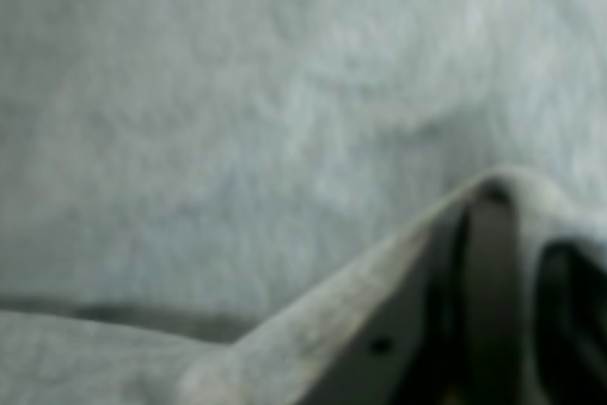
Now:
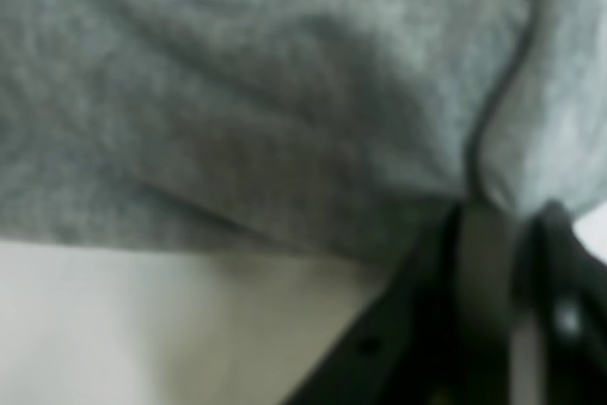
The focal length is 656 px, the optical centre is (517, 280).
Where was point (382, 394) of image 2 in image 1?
on the gripper
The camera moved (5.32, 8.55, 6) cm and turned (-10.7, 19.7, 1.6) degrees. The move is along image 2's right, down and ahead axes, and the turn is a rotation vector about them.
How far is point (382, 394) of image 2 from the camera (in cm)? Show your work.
Match in image 1: it moves with the camera, so can't triangulate
Depth by eye ≈ 7.4 cm
